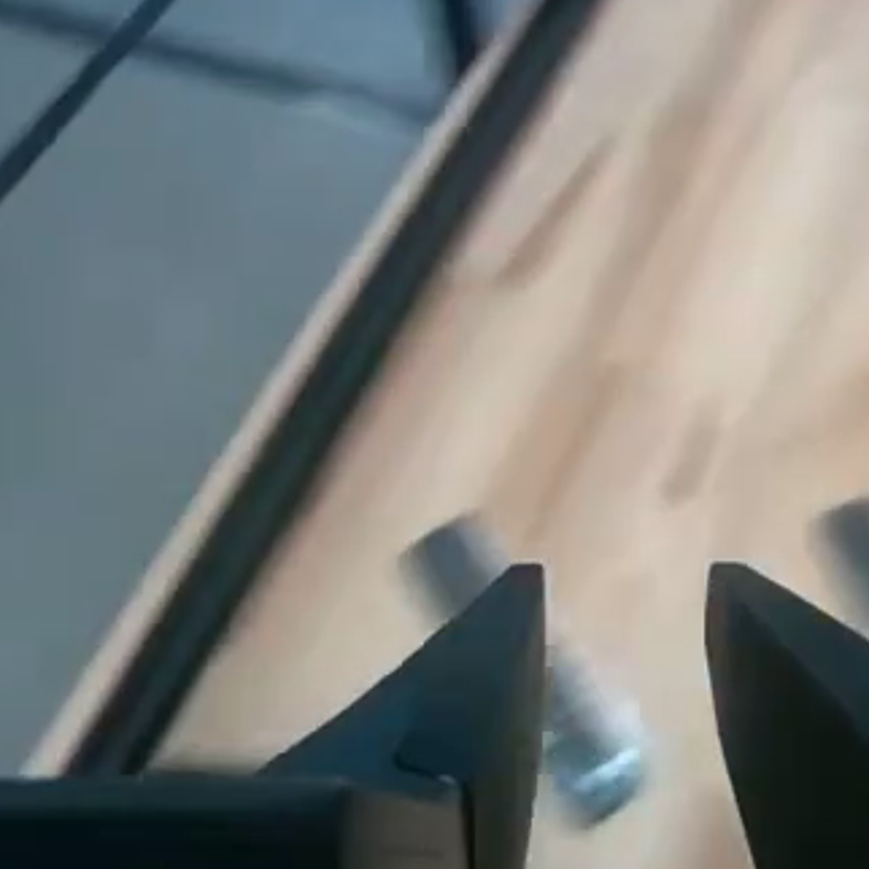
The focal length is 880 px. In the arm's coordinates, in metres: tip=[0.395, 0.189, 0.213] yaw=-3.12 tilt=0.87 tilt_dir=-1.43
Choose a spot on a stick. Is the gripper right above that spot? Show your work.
Stick: pixel (576, 721)
Spot straight below the gripper: (681, 815)
Gap right in the picture: about -0.036 m
Gap up in the picture: about 0.033 m
Picture right, in the arm's axes = (cos(yaw), sin(yaw)) = (cos(-3.12), sin(-3.12)) = (-1.000, -0.022)
Picture up, in the arm's axes = (-sin(yaw), cos(yaw)) = (0.022, -1.000)
Move = gap right * picture right + gap up * picture up = -0.036 * (-1.000, -0.022) + 0.033 * (0.022, -1.000) = (0.037, -0.032) m
Goal = tip + move = (0.395, 0.189) + (0.037, -0.032) = (0.432, 0.157) m
Length of the move = sqrt(0.037^2 + (-0.032)^2) = 0.049 m
Lined up (within 0.02 m)? 0.049 >= 0.02, so no
